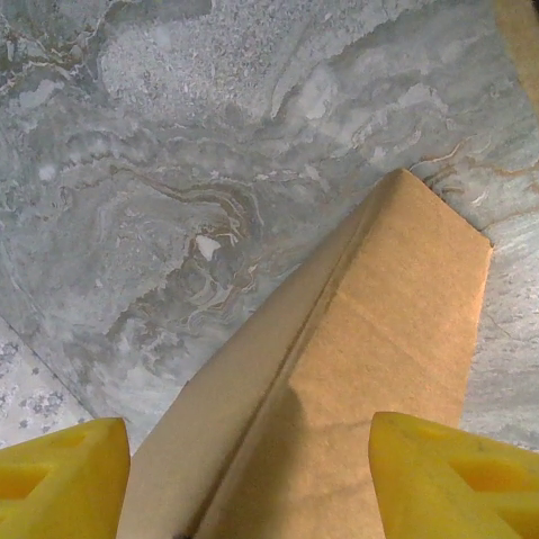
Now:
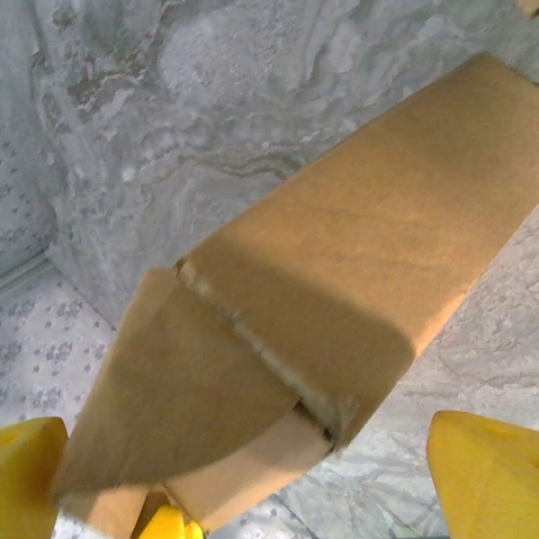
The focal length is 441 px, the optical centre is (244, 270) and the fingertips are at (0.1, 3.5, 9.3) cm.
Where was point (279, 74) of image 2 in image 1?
[241, 105]
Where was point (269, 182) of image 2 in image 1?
[213, 213]
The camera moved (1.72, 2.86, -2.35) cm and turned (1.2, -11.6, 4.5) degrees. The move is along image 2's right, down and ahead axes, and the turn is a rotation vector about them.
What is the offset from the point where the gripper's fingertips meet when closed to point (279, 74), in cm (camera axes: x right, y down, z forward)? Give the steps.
Same point in image 1: (241, 105)
Lens distortion: small
With the camera's turn undone = (241, 105) rotated by (-1.2, 11.6, -4.5) degrees = (318, 110)
Disparity in x = 318 − 279 = 39 px
Pixels from centre = 318 − 244 = 74 px
Depth = (focal length × move right − pixels from centre × move ahead) / disparity = (441 × 1.72 − 74 × (-2.35)) / 39 = (758.52 − (-173.9)) / 39 = 932.42 / 39 = 23.9 cm
Right of the camera = (x − centre x) × depth / focal length = (279 − 244) × 23.9 / 441 = 1.9 cm
Down from the camera = (y − centre y) × depth / focal length = (74 − 270) × 23.9 / 441 = -10.6 cm
Offset = (right, down, depth) − fingertips = (1.9, -10.6, 23.9) − (0.1, 3.5, 9.3) = (1.8, -14.1, 14.6) cm
Would the fingertips close on that exact spot? no
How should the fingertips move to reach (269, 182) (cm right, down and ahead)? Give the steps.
Same point in image 1: (213, 213)
Lens distortion: small
With the camera's turn undone = (213, 213) rotated by (-1.2, 11.6, -4.5) degrees = (299, 221)
Disparity in y = 221 − 182 = 39 px
Pixels from centre = 221 − 270 = -49 px
Depth = (focal length × move down − pixels from centre × move ahead) / disparity = (441 × 2.86 − (-49) × (-2.35)) / 39 = (1261.26 − 115.15) / 39 = 1146.11 / 39 = 29.4 cm
Right of the camera = (x − centre x) × depth / focal length = (269 − 244) × 29.4 / 441 = 1.7 cm
Down from the camera = (y − centre y) × depth / focal length = (182 − 270) × 29.4 / 441 = -5.9 cm
Offset = (right, down, depth) − fingertips = (1.7, -5.9, 29.4) − (0.1, 3.5, 9.3) = (1.6, -9.4, 20.1) cm
Would the fingertips close on that exact spot? no
